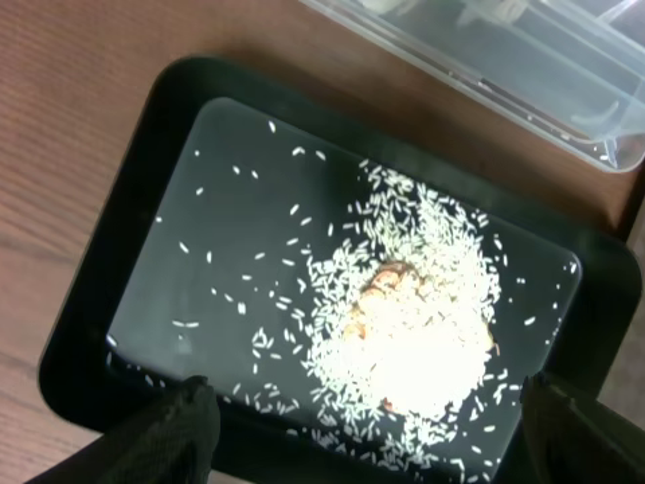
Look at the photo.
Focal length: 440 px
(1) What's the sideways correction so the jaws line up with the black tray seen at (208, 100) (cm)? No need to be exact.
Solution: left by 8cm
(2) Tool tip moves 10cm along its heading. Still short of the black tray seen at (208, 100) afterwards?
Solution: yes
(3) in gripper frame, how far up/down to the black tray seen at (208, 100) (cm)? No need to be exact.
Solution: up by 4cm
